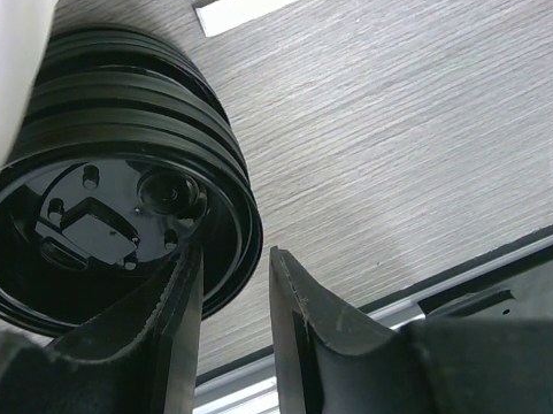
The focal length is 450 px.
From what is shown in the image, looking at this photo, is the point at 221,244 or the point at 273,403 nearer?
the point at 221,244

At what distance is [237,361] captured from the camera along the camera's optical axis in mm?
340

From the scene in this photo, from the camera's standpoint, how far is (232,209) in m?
0.137

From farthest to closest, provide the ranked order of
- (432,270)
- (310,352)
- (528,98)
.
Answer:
(432,270) → (528,98) → (310,352)

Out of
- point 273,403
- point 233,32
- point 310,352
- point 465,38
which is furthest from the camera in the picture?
point 273,403

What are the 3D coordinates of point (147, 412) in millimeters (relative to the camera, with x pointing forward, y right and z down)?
(64, -18, 29)

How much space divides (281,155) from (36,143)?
143 millimetres

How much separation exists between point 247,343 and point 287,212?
0.119m

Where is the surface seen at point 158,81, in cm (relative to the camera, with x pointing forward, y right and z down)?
(14.1, -3.8, -4.0)

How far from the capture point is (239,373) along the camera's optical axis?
1.150 ft

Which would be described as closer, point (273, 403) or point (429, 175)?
point (429, 175)

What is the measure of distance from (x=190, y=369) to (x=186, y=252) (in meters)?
0.034

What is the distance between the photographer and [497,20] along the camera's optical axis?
0.225 m

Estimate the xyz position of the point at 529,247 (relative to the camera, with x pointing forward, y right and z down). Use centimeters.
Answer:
(35.8, 19.3, 3.1)

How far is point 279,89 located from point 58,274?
129 mm

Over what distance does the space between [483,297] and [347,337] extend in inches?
13.07

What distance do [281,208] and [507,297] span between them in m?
0.219

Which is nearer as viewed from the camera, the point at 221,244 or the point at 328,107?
the point at 221,244

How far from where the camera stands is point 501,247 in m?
0.345

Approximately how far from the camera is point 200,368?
1.090 feet

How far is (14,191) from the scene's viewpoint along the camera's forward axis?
0.121 meters

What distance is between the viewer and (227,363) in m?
0.339

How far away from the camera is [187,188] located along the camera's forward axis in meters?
0.144
